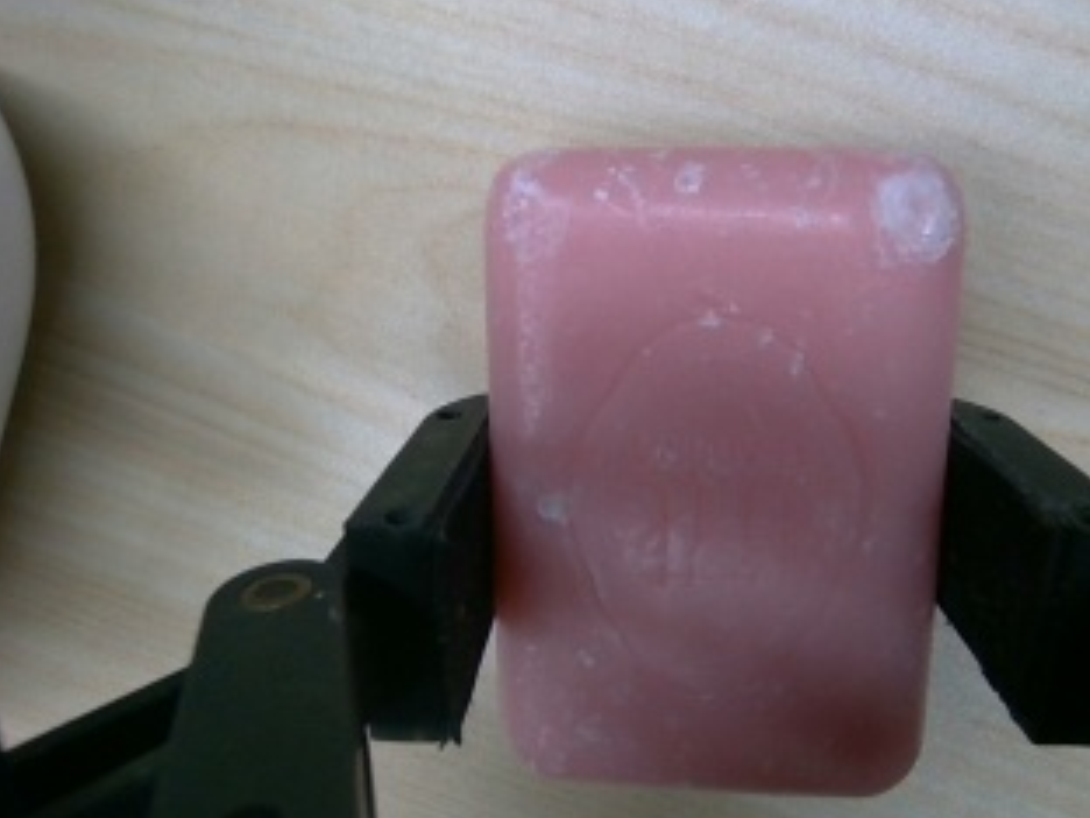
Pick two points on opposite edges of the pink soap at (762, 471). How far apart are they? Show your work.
Actual span ~ 4.7 cm
Opposite edges: (495, 464), (942, 476)
Span in pixels = sqrt((942 - 495)**2 + (476 - 464)**2) = 447 px
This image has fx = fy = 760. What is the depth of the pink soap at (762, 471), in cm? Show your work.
Depth = focal length * actual span / span in pixels = 760 * 4.7 / 447 = 8.0 cm
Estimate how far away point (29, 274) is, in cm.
9.5
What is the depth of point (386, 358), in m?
0.116
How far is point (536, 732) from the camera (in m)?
0.086
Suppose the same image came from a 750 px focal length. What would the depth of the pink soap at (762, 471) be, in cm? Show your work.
Depth = focal length * actual span / span in pixels = 750 * 4.7 / 447 = 7.9 cm
